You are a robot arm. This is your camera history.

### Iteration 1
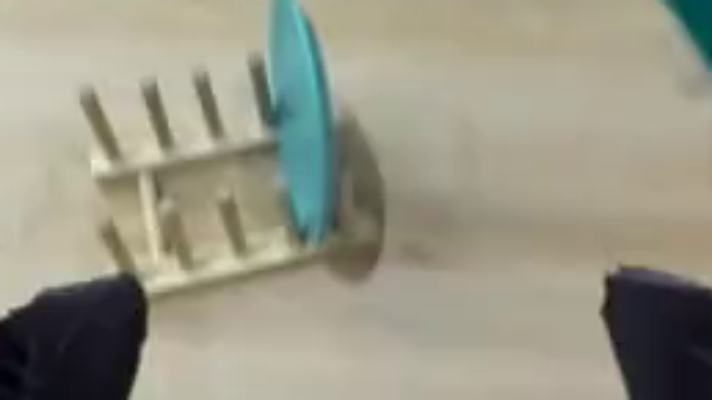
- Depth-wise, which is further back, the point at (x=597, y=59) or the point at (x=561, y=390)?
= point at (x=597, y=59)
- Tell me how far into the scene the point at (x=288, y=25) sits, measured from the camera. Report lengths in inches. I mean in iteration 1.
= 16.3

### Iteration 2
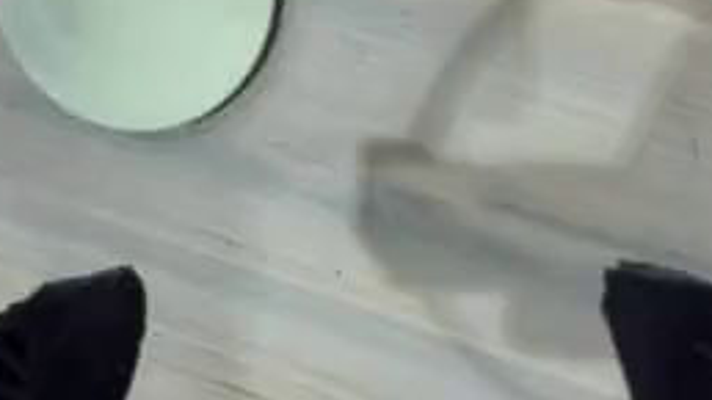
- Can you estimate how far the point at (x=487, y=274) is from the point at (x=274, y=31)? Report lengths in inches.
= 4.9
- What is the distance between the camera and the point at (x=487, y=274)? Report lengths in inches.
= 15.3
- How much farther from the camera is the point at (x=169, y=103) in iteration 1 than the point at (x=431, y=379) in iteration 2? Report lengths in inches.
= 5.0
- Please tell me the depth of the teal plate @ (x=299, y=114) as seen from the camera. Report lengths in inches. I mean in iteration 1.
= 16.7
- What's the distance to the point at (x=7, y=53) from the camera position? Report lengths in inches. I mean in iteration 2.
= 16.1
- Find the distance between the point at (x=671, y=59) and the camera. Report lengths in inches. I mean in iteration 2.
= 14.1
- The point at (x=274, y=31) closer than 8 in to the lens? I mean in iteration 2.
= No
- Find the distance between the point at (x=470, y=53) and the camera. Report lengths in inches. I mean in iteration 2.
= 14.6
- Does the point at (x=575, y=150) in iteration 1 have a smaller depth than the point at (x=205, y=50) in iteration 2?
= No
